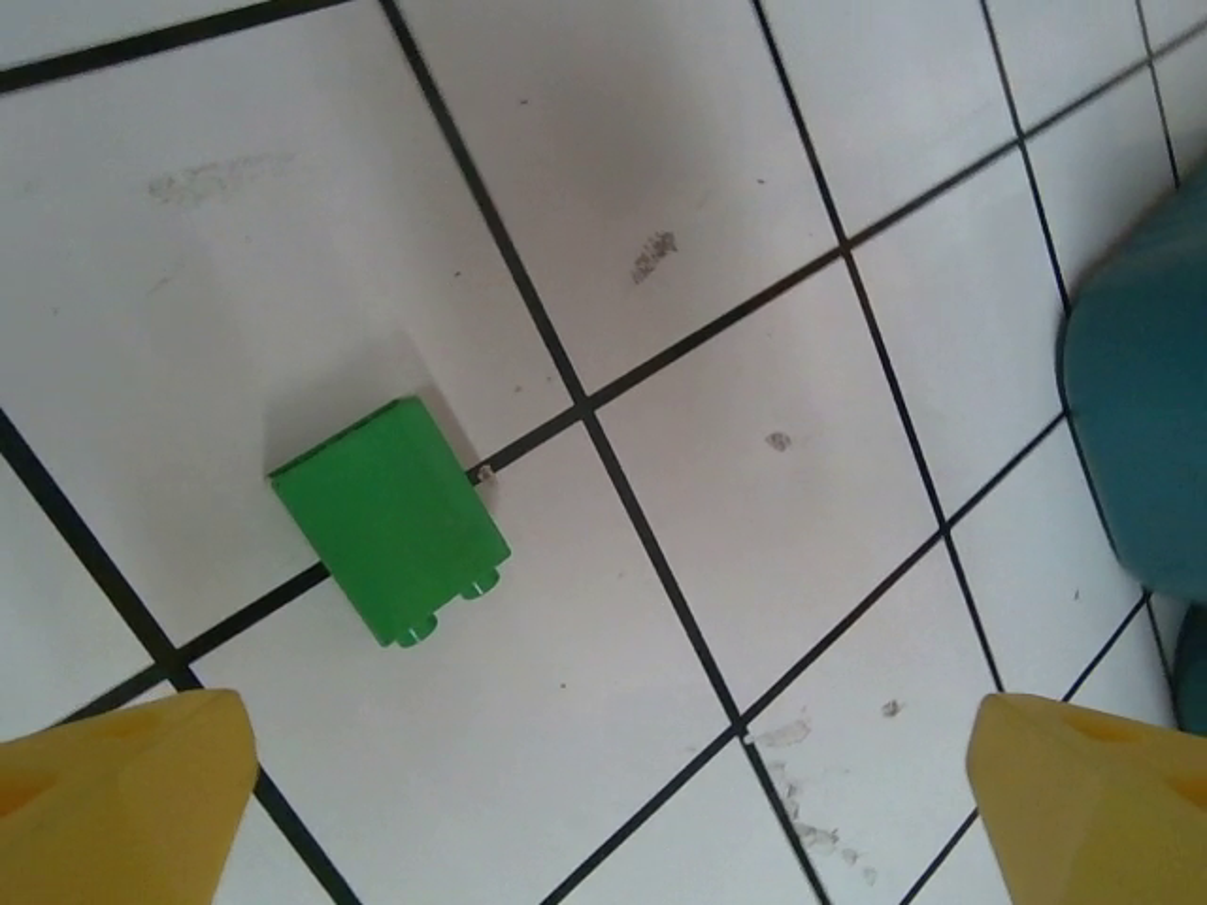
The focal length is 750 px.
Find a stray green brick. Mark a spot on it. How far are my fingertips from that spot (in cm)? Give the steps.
Where the fingertips would meet: at (611, 728), depth ~ 9.4 cm
Stray green brick: at (391, 519), depth ~ 14.3 cm
Ahead = object depth - fingertip depth = 14.3 - 9.4 = 4.9 cm
Right of the fingertips ~ -4.1 cm
Down from the fingertips ~ -2.2 cm
Straight-line distance = sqrt(ahead**2 + right**2 + down**2) = sqrt(4.9**2 + (-4.1)**2 + (-2.2)**2) = 6.8 cm
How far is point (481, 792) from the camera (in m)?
0.169
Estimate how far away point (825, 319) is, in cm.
21.7
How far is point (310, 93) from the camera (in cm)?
14.7
